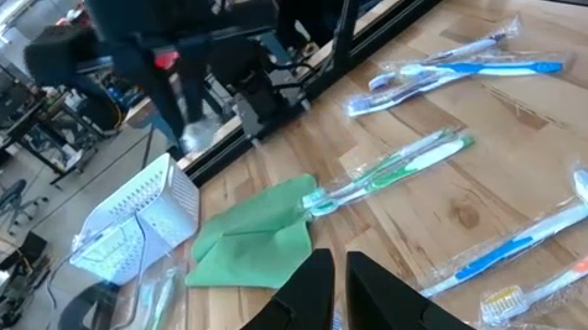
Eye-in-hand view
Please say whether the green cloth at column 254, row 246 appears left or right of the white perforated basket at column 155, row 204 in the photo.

Right

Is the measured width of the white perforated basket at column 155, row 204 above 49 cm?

No

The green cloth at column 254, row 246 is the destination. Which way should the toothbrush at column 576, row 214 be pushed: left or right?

Left

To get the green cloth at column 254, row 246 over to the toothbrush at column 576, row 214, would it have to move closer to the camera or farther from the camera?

Closer

